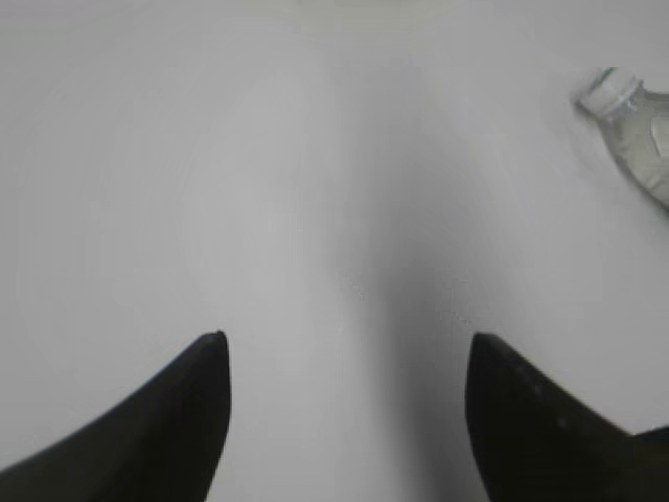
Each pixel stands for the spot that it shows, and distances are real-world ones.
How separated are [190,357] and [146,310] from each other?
287 millimetres

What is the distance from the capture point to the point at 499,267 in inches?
14.08

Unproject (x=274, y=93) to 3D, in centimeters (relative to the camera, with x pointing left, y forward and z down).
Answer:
(4.2, 36.1, -9.7)

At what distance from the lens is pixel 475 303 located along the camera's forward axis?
35.9cm

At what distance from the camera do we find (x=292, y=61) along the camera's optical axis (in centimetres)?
35.9

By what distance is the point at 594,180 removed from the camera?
353 mm

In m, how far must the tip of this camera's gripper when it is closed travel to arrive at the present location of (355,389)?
0.26

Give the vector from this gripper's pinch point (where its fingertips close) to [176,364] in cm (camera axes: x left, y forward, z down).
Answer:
(3.3, -2.0, -0.6)

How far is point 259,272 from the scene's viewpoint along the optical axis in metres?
0.36

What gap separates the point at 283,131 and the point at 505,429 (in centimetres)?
29.5

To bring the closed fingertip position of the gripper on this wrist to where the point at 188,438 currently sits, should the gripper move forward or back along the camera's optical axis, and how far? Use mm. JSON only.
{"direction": "back", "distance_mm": 26}

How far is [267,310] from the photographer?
1.197 ft

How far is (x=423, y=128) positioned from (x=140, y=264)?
0.22 metres

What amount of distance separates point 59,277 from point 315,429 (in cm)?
21.2

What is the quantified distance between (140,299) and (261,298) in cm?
8.7

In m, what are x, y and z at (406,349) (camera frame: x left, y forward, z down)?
(-0.050, 0.362, 0.082)

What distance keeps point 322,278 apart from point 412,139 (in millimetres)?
116

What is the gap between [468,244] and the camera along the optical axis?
1.174 feet

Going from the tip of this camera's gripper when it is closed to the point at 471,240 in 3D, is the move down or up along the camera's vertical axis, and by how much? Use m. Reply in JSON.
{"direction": "up", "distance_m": 0.027}

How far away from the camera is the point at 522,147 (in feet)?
1.16

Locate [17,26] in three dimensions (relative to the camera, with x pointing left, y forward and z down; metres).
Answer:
(0.225, 0.367, -0.146)

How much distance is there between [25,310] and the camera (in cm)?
37.2
